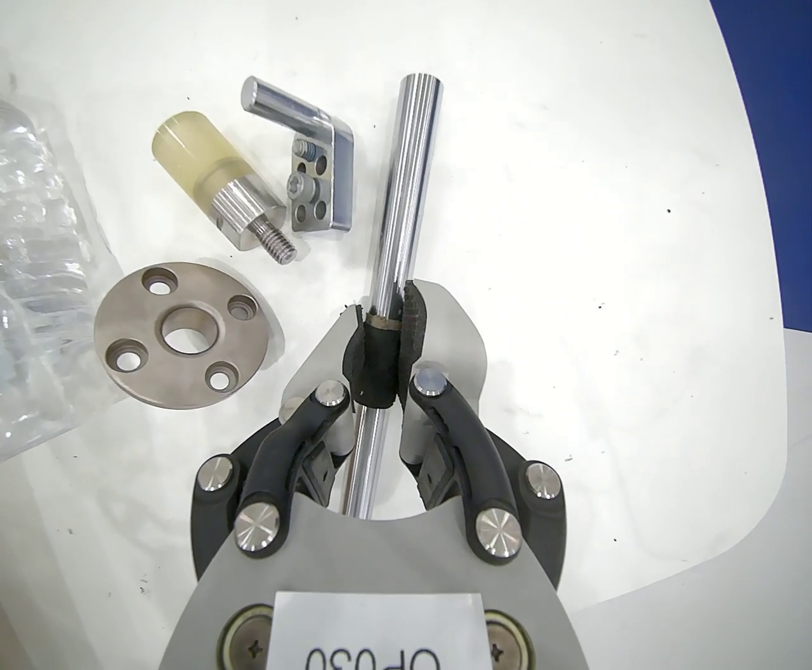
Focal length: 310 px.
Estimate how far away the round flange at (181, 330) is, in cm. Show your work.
True span ~ 5.6 cm
Edges: (181, 262), (181, 408)
Span in pixels = 408 - 262 = 146 px
Distance = focal length * true span / span in pixels = 310 * 5.6 / 146 = 11.9 cm
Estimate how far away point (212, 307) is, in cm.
12.0
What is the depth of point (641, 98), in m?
0.110
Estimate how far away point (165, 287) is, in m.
0.123
